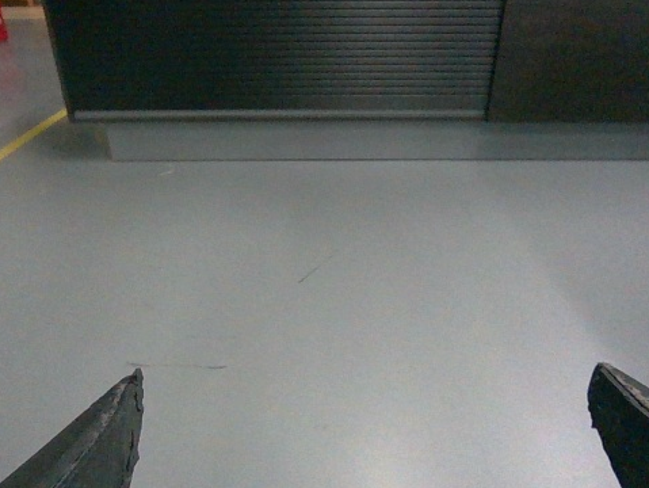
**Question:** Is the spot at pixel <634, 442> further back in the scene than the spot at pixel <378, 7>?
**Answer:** no

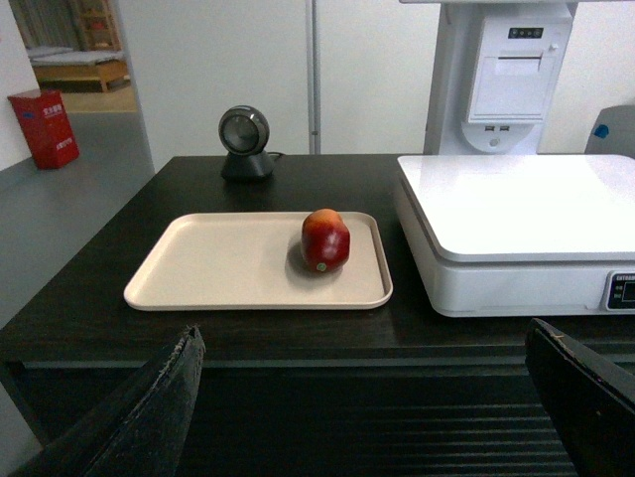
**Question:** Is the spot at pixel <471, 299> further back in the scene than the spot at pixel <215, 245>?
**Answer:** no

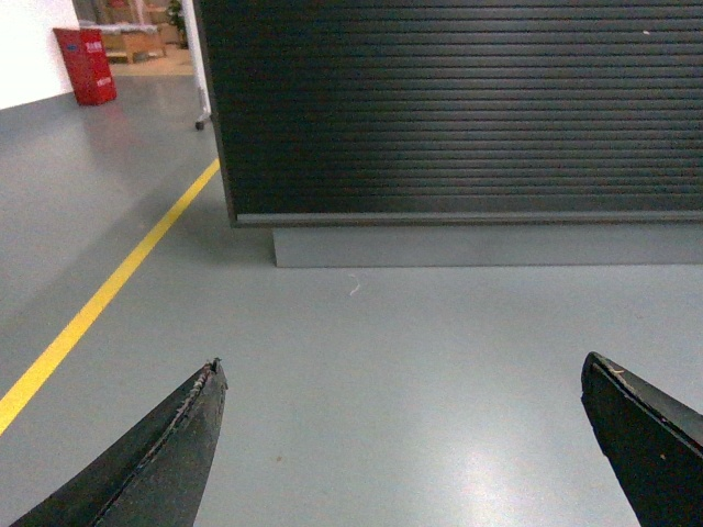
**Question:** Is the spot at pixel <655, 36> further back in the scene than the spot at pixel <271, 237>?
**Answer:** no

